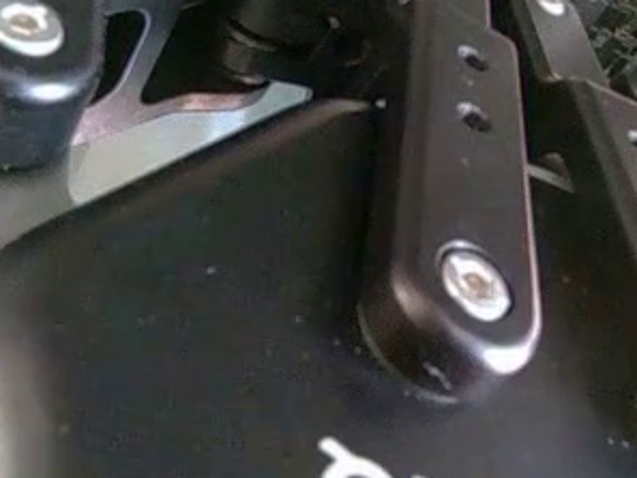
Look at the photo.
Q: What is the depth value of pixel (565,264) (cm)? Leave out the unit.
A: 7.9
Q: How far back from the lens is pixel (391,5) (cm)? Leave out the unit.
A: 9.9
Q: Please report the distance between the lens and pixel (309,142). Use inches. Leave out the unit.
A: 3.0
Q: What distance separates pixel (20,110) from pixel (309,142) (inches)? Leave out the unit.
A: 1.0
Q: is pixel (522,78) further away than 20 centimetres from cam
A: no
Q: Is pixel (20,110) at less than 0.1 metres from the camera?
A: yes
